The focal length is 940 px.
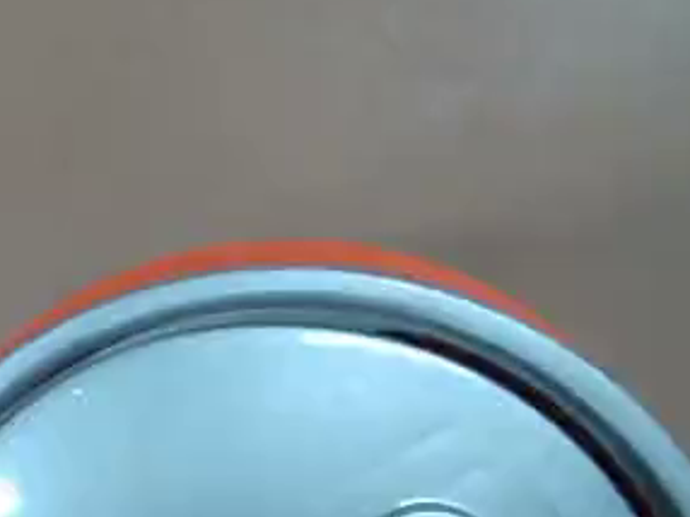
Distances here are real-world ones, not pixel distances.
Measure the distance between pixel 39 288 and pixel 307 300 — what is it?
0.223 m

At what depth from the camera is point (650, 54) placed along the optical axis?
1.217 feet

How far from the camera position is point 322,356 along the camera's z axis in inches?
5.98

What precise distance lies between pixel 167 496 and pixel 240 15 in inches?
9.71

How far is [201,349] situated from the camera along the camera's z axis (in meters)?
0.150

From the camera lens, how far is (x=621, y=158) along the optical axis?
1.207 feet

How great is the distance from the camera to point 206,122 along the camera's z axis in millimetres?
356

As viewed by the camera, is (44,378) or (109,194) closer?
(44,378)

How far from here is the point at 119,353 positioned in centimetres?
14.9

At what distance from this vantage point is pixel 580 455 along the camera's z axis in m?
0.154

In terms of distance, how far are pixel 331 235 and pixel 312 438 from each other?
0.687ft

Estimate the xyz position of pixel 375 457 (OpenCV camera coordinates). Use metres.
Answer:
(0.005, 0.033, 0.152)

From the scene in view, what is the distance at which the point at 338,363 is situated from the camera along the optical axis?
15.2 cm

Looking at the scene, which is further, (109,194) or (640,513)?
(109,194)

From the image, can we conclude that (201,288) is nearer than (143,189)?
Yes

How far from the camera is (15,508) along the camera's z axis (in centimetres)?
14.7

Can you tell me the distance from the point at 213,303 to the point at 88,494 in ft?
0.125

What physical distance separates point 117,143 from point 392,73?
106mm

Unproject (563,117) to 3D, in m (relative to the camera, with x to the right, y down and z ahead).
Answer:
(0.080, -0.051, 0.367)

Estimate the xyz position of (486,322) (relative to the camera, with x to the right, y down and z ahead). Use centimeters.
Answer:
(2.2, 1.1, 15.3)

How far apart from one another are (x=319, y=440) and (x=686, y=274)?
0.253 m
